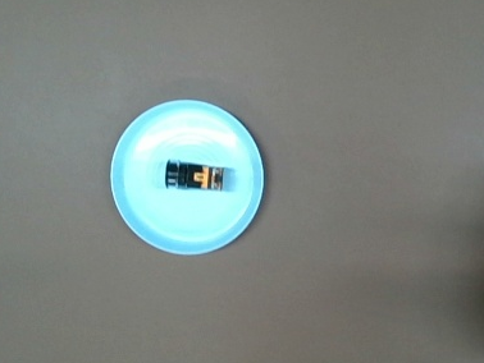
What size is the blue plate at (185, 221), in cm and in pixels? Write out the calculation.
Real size ≈ 18.4 cm
Edges: (187, 100), (187, 253)
Size in pixels = 253 − 100 = 153 px
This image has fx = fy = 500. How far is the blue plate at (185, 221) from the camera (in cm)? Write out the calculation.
Depth = focal length × real size ÷ size in pixels = 500 × 18.4 ÷ 153 = 60.1 cm
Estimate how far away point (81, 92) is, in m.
0.601
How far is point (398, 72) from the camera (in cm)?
59.5
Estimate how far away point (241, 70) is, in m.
0.597
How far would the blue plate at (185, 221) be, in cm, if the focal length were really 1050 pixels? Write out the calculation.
Depth = focal length × real size ÷ size in pixels = 1050 × 18.4 ÷ 153 = 126.3 cm
